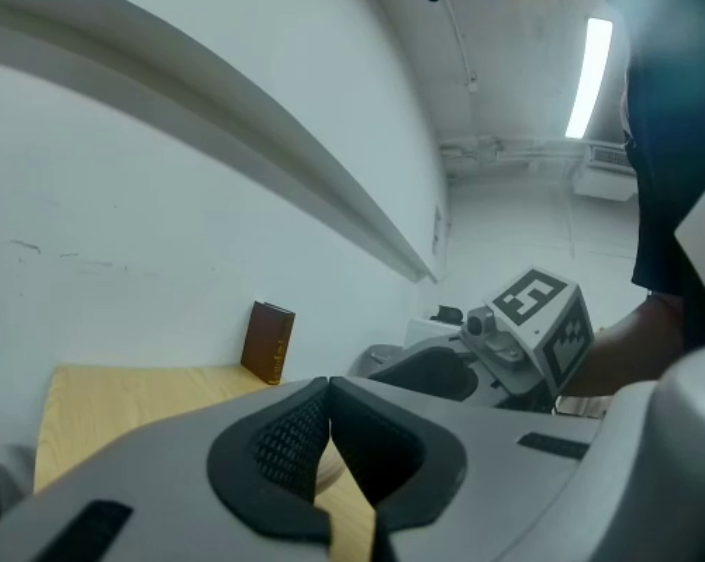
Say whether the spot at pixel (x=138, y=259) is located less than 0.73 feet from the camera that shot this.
No.
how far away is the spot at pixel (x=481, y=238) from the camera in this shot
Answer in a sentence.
The z-distance from the camera to the spot at pixel (x=481, y=238) is 9.2 feet.
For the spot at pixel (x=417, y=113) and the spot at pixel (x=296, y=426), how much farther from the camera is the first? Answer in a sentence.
The spot at pixel (x=417, y=113) is farther from the camera than the spot at pixel (x=296, y=426) by 4.8 feet.
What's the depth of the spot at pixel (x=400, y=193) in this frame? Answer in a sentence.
The camera is separated from the spot at pixel (x=400, y=193) by 4.1 feet.
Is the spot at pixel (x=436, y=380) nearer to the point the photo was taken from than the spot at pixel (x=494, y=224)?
Yes.
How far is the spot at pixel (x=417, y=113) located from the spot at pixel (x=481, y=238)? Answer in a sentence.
A straight line from the spot at pixel (x=417, y=113) to the spot at pixel (x=481, y=238) would be 6.4 feet long.
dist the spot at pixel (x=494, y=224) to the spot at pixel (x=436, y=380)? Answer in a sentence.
Taking depth into account, the spot at pixel (x=494, y=224) and the spot at pixel (x=436, y=380) are 10.8 feet apart.
